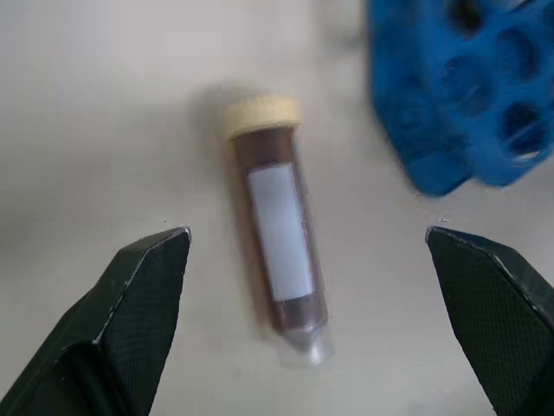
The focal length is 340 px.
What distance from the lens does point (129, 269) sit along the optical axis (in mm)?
69

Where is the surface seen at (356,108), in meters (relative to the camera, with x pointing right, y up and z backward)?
(0.039, 0.050, -0.167)

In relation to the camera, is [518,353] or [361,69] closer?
[518,353]

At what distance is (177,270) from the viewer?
9.1 cm

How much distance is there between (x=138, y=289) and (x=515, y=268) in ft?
0.250

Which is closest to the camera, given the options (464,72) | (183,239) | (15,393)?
(15,393)

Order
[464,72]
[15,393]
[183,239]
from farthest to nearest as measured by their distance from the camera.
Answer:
[464,72] → [183,239] → [15,393]

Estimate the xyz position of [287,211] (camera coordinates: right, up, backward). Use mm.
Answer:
(4, -1, -144)

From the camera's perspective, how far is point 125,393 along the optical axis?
2.44 inches

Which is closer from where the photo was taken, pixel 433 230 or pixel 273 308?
pixel 433 230

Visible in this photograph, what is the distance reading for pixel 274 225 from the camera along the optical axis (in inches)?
5.69

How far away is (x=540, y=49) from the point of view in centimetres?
15.3

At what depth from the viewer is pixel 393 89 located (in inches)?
6.18

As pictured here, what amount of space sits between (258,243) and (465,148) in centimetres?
9.9

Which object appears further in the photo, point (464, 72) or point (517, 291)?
point (464, 72)

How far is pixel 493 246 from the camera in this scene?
0.250 ft

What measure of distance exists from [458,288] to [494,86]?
0.109 m

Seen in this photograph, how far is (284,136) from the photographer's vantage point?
5.59 inches

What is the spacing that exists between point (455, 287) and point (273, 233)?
0.076m

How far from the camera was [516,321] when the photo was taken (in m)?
0.064

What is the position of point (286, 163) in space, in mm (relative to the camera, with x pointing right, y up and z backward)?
(4, 20, -143)

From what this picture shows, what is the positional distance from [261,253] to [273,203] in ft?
0.075

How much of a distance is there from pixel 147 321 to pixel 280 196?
83mm
